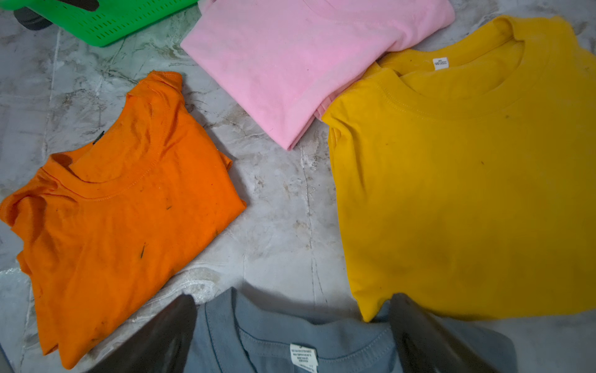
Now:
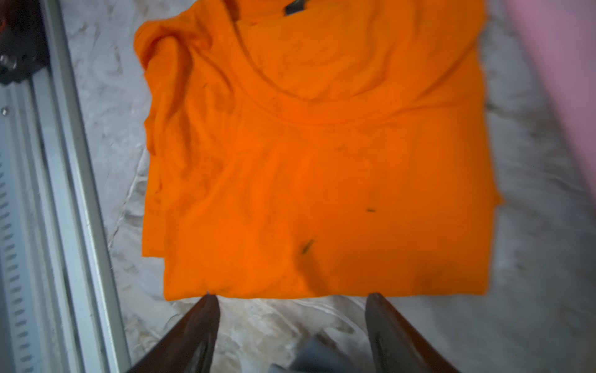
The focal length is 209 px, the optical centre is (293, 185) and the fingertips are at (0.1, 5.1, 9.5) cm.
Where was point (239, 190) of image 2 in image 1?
[94, 251]
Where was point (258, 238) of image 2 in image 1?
[113, 271]
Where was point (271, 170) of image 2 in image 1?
[110, 227]
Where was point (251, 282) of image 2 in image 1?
[119, 300]
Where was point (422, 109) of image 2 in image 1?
[173, 146]
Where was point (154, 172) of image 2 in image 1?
[34, 285]
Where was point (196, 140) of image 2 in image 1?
[59, 243]
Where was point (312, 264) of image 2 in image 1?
[149, 259]
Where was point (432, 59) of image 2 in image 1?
[163, 123]
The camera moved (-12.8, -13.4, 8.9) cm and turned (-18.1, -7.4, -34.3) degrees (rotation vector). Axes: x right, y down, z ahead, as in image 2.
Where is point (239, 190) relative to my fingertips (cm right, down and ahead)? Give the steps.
Match in image 1: (94, 251)
Lens distortion: small
Without the rotation = (94, 251) rotated by (18.1, 7.4, 34.3) degrees = (149, 78)
Parallax in y = 78 - 190 = -112 px
Pixels from centre = 78 - 185 = -107 px
Depth = (focal length * move down - pixels from centre * move ahead) / parallax = (209 * (-13.4) - (-107) * 8.9) / (-112) = (-2800.6 - (-952.3)) / (-112) = -1848.3 / (-112) = 16.5 cm
Right of the camera = (x - centre x) * depth / focal length = (239 - 293) * 16.5 / 209 = -4.3 cm
Down from the camera = (y - centre y) * depth / focal length = (190 - 185) * 16.5 / 209 = 0.4 cm
Offset = (right, down, depth) - fingertips = (-4.3, 0.4, 16.5) - (0.1, 5.1, 9.5) = (-4.4, -4.7, 7.0) cm
Is that point where the fingertips would close? no
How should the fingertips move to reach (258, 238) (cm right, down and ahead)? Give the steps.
Match in image 1: (113, 271)
Lens distortion: small
Without the rotation = (113, 271) rotated by (18.1, 7.4, 34.3) degrees = (158, 104)
Parallax in y = 104 - 238 = -134 px
Pixels from centre = 104 - 185 = -81 px
Depth = (focal length * move down - pixels from centre * move ahead) / parallax = (209 * (-13.4) - (-81) * 8.9) / (-134) = (-2800.6 - (-720.9)) / (-134) = -2079.7 / (-134) = 15.5 cm
Right of the camera: about -2.6 cm
Down from the camera: about 3.7 cm
Offset = (right, down, depth) - fingertips = (-2.6, 3.7, 15.5) - (0.1, 5.1, 9.5) = (-2.7, -1.4, 6.0) cm
Is that point where the fingertips would close? no
